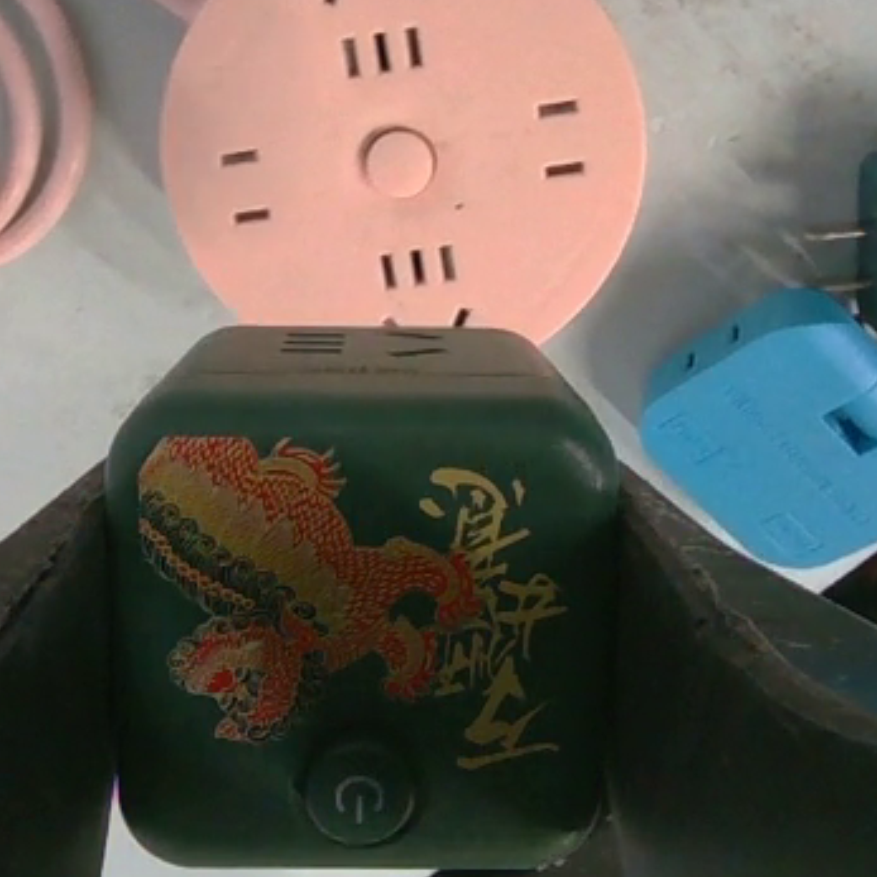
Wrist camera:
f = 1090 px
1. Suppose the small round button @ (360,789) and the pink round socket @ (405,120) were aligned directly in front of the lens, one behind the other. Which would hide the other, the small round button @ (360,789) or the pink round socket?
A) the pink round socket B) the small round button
B
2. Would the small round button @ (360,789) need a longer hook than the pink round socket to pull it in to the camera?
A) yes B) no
B
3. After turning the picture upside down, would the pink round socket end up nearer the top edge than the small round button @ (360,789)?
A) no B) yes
A
